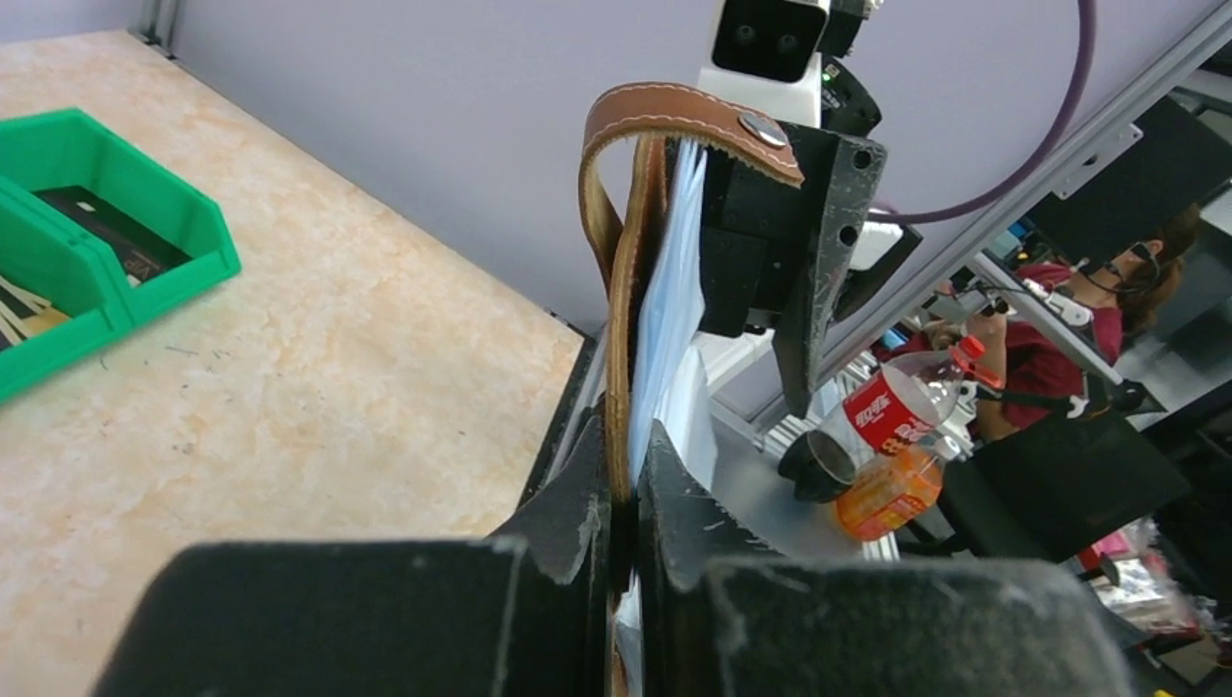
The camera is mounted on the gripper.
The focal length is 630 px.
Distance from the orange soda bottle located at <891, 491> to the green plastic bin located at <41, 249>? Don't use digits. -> thirty-eight inches
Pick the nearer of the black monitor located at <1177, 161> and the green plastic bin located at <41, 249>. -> the green plastic bin
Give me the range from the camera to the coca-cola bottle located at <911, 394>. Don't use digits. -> thirty-three inches
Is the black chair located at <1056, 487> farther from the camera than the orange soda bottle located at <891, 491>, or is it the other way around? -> the black chair
